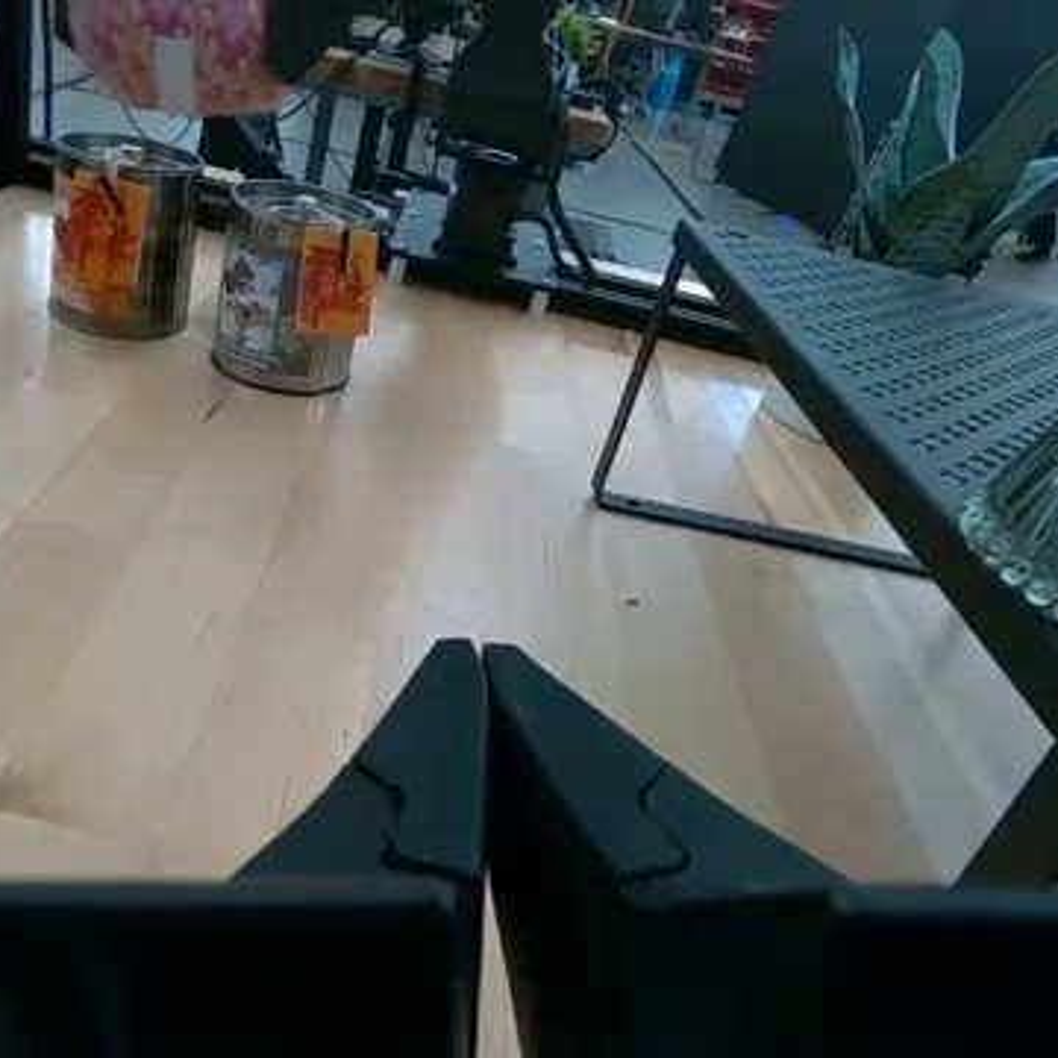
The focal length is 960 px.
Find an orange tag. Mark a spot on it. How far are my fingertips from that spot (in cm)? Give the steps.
Where the fingertips would meet: at (489, 693), depth: about 10.9 cm
Orange tag: at (336, 265), depth: about 46.2 cm
Forward = object depth - fingertip depth = 46.2 - 10.9 = 35.3 cm
Right of the fingertips: about -3.9 cm
Down from the fingertips: about -14.6 cm
Total distance = sqrt(forward^2 + right^2 + down^2) = sqrt(35.3^2 + (-3.9)^2 + (-14.6)^2) = 38.4 cm
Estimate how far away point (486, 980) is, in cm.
23.3
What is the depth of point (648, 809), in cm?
6.8
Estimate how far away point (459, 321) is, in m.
0.647
